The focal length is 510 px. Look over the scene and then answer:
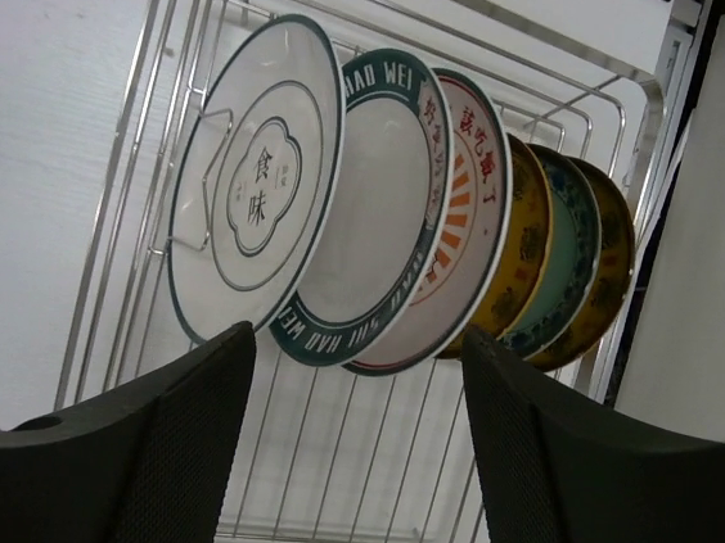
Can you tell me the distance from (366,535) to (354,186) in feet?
1.000

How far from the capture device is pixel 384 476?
41.9cm

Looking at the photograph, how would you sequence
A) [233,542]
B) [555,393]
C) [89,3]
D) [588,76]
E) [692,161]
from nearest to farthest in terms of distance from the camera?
[555,393], [89,3], [233,542], [588,76], [692,161]

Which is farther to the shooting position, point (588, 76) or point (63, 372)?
point (588, 76)

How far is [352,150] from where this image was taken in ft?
0.955

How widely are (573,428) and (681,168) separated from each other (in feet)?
1.761

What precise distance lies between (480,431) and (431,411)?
0.314 metres

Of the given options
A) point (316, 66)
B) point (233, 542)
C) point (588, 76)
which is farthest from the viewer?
point (588, 76)

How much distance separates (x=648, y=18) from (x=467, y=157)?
12.32 inches

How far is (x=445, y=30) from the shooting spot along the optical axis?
1.215 feet

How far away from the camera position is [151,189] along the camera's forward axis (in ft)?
1.148

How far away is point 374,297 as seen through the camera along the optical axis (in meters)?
0.249

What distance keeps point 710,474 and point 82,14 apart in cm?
39.9

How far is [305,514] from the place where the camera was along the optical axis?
40.5cm

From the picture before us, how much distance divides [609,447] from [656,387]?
0.502 m

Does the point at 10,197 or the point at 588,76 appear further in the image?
the point at 588,76

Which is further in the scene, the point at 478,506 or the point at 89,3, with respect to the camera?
the point at 478,506

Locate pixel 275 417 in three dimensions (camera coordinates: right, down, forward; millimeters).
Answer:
(-67, 113, 390)

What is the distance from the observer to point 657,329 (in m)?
0.493

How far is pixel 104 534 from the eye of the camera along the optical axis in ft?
0.228

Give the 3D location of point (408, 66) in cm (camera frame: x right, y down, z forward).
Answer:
(2.3, -10.3, 25.3)

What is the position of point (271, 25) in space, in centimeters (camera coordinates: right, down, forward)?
(-4.8, -13.0, 26.8)

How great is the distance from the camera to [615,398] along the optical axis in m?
0.522
